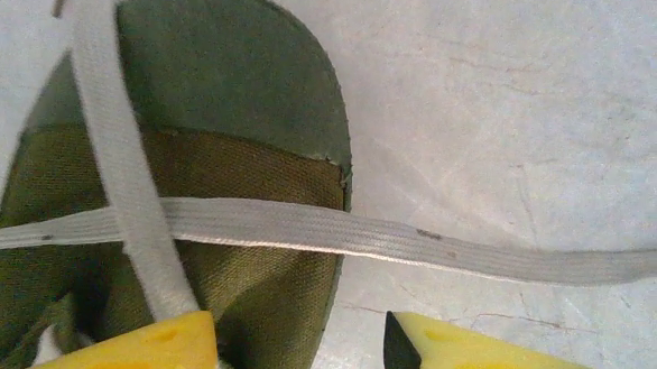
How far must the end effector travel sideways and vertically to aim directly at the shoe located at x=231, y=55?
Move the gripper 16 millimeters left and 50 millimeters up.
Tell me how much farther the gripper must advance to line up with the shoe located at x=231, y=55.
Approximately 39 millimeters.
